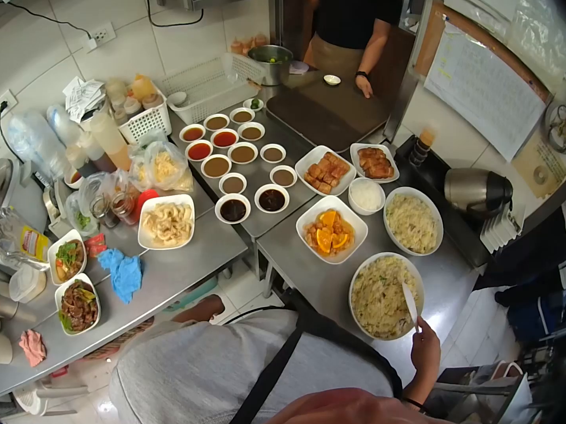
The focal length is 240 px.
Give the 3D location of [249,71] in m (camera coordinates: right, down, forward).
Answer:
(-0.113, -0.553, 0.831)

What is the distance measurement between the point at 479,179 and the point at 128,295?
3.146 feet

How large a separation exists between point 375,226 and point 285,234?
10.58 inches

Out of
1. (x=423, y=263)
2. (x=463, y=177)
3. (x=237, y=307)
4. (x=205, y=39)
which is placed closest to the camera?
(x=463, y=177)

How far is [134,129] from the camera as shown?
614mm

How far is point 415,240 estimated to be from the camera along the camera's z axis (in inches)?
22.18

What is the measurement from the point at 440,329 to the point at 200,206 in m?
0.752

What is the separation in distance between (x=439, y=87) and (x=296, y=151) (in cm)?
47.6

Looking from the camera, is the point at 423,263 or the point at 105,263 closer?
the point at 105,263

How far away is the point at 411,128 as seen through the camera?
713 mm

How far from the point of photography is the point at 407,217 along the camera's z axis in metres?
0.583

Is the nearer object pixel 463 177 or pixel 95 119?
pixel 95 119

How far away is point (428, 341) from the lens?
35.0 centimetres

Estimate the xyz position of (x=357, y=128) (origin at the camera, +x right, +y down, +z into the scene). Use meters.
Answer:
(0.270, -0.284, 0.785)

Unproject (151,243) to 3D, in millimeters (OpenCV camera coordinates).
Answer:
(-316, 81, 524)

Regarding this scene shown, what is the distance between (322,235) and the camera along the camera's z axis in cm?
55.5

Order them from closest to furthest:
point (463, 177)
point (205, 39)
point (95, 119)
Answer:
point (95, 119) < point (463, 177) < point (205, 39)

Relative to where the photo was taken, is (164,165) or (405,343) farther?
(164,165)

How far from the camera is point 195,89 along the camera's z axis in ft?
2.822

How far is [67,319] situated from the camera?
1.215 ft

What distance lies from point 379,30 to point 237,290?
1.455 meters

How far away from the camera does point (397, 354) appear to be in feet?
1.491

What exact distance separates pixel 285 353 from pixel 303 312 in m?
0.070
